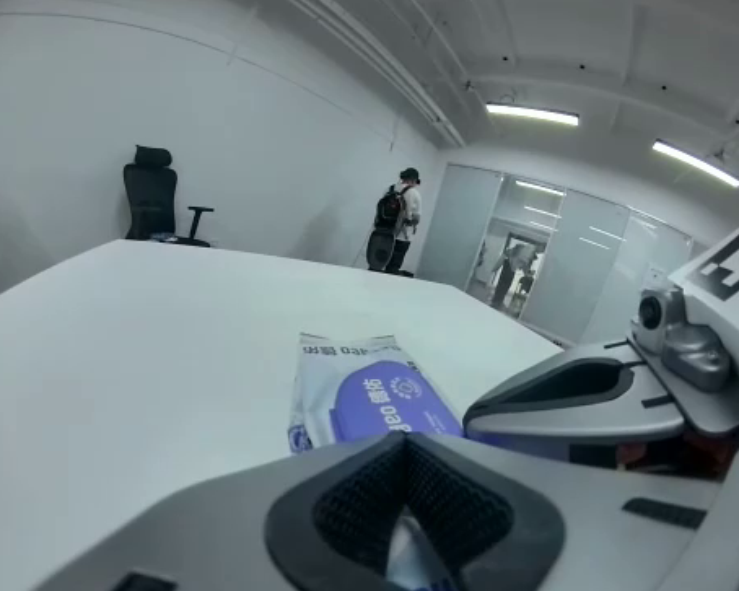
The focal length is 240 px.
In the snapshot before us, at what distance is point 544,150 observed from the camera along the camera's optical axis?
313.2 centimetres

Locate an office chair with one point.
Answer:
(155, 199)

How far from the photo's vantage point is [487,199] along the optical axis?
3.823m

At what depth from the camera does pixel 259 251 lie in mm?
2627

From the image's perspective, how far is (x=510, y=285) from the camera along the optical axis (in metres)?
3.731

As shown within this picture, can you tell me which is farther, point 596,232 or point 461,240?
point 461,240

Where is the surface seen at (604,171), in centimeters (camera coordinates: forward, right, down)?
(258.1, 351.3, -202.8)

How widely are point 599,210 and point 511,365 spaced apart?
14.138 feet

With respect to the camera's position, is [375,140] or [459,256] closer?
[375,140]

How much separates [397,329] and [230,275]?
11.55 inches

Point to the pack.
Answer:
(367, 394)

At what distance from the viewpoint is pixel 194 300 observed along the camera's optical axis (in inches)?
10.87

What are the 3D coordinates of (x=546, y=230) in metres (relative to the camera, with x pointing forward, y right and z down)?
(3.294, 2.785, -1.107)

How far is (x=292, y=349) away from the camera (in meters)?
0.236

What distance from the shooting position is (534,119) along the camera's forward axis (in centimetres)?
313.6

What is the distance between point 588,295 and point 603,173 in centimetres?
197.0

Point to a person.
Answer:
(407,225)

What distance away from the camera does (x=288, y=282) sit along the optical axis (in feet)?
1.442

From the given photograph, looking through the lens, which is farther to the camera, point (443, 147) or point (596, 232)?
point (443, 147)

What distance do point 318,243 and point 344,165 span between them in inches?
41.17
